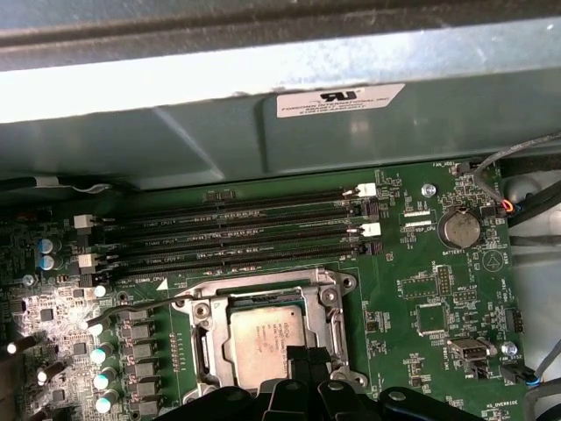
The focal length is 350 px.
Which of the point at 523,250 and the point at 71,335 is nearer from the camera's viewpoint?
the point at 71,335

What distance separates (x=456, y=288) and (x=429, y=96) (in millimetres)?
142

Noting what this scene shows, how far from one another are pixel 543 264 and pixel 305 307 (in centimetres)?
15.3

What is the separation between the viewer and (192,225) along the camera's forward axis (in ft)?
0.635

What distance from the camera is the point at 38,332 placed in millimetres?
192

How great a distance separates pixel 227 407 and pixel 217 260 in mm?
106

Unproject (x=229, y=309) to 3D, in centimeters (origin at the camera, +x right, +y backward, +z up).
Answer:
(-2.8, -18.9, -5.1)

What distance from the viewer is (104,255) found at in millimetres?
184

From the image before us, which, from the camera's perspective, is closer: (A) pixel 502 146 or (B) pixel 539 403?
(A) pixel 502 146

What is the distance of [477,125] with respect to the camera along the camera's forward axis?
13.0 cm

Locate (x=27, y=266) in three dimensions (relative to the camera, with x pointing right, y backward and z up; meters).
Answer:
(-0.142, -0.192, -0.029)

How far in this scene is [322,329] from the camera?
0.614 ft

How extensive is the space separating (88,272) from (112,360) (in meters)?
0.053

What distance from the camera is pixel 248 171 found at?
0.170 meters

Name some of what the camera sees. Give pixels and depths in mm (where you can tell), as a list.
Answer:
- cpu cover (263, 294): 192 mm
- case wall (281, 122): 101 mm
- thin wire locking lever (139, 307)
- coin battery (460, 228): 191 mm

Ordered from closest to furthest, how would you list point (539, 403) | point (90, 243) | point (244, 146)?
1. point (244, 146)
2. point (90, 243)
3. point (539, 403)

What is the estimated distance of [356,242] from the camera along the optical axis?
0.191 metres

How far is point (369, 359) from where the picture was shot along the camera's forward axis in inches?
7.64
